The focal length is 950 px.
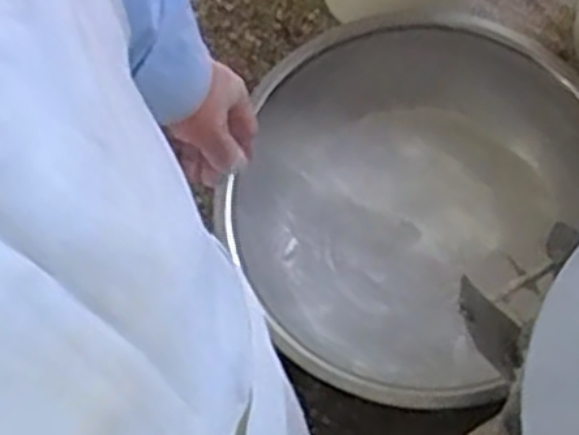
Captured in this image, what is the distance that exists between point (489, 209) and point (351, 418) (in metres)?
0.360

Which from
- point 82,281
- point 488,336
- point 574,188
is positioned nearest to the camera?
point 82,281

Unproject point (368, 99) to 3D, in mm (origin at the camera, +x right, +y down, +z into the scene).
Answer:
(119, -178, 1437)

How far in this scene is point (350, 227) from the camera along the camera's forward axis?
4.572 ft

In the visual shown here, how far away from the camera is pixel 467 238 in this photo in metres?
1.369

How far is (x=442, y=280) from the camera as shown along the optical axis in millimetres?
1340

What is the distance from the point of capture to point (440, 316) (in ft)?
4.331

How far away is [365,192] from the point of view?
1413 mm

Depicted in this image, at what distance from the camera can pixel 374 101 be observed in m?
1.436

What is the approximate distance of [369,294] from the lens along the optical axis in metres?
1.351

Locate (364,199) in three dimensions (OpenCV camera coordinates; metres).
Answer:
(0.111, -0.027, 1.412)

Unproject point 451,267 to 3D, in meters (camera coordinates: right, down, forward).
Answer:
(0.232, 0.071, 1.356)

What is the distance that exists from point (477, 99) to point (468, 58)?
0.068 meters

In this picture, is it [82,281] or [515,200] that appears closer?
[82,281]

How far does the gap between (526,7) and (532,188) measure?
1.074 feet

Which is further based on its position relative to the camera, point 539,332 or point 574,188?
point 574,188

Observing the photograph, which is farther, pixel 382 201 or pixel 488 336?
pixel 382 201

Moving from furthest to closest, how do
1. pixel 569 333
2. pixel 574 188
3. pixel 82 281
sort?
pixel 574 188, pixel 569 333, pixel 82 281

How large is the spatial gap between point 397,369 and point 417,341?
48 mm

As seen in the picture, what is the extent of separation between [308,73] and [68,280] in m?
1.222

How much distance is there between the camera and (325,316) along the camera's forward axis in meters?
1.356

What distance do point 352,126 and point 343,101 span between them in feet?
0.132

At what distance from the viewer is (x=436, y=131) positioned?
4.651ft
